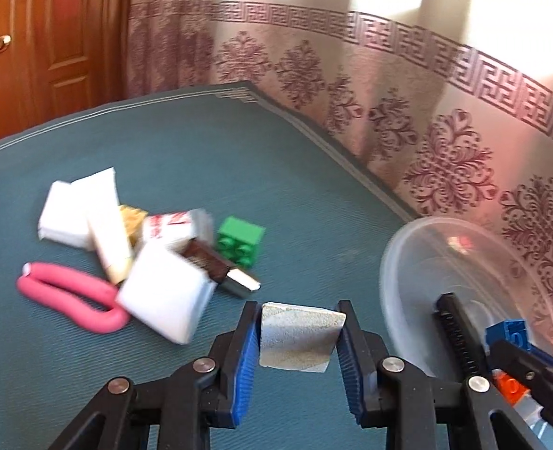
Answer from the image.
how far away is the cream tube @ (109, 231) from the camera in this shot
No need to be exact.
0.20 m
How far does the spot @ (298, 342) lie from the point of view of this shot? No need to be exact.
0.11 m
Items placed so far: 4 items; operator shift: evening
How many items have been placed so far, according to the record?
4 items
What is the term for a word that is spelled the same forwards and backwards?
Such a word is called a palindrome.
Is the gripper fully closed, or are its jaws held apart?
Held apart, around an object
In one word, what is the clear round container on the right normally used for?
Storage
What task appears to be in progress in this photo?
Moving small objects into a bowl
